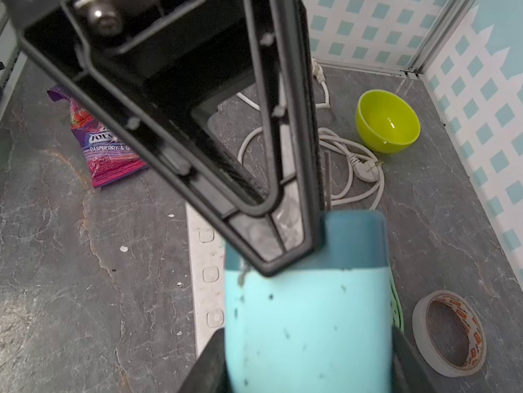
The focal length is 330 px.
**Question:** how far do the fingers have to go forward to get to the tape roll at 450,335
[meters]
**Answer:** 0.234m

**Question:** distance camera the held teal plug at 308,330
[meters]
**Answer:** 0.081m

**Question:** Quick one: lateral offset from the jaws to the tape roll at 450,335, in meters?
**Answer:** 0.183m right

